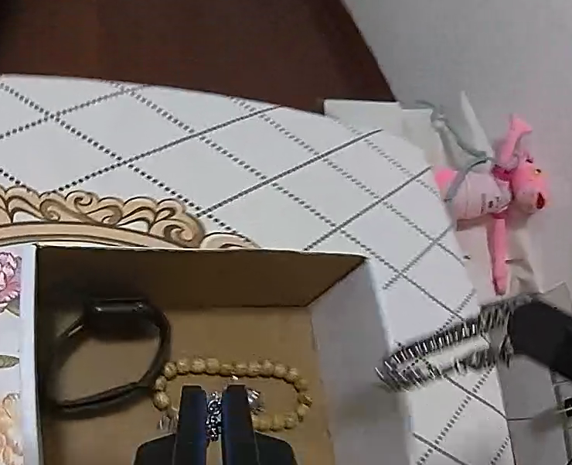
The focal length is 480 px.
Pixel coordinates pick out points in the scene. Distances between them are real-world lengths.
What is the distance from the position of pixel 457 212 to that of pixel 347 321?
63.1 centimetres

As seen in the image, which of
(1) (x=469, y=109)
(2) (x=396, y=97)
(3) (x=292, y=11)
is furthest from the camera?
(3) (x=292, y=11)

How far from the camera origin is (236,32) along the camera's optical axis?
47.61 inches

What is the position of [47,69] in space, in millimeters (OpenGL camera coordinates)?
(-491, 360, -876)

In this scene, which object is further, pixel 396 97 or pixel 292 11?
pixel 292 11

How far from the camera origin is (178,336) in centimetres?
26.1

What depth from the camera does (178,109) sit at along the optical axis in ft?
1.15

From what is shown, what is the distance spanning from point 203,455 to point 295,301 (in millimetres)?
209

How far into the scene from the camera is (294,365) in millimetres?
287

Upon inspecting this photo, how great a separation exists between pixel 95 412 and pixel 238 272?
10.5 cm

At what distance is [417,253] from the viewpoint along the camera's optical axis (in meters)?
0.40

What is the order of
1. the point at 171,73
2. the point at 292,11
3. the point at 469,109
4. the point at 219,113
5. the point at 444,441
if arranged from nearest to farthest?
the point at 444,441
the point at 219,113
the point at 469,109
the point at 171,73
the point at 292,11

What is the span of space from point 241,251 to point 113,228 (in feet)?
0.33

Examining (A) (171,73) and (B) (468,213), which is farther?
(A) (171,73)

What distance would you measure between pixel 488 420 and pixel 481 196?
553 millimetres

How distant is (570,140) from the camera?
768 millimetres

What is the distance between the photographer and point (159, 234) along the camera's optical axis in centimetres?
29.1

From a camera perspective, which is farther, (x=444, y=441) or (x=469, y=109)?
(x=469, y=109)

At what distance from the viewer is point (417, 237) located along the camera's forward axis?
1.332 feet

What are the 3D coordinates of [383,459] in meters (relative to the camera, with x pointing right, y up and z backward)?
(0.056, -0.119, -0.231)

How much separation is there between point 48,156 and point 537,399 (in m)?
0.93

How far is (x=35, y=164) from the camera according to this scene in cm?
27.3

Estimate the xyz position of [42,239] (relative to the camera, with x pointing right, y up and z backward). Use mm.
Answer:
(-142, -2, -253)
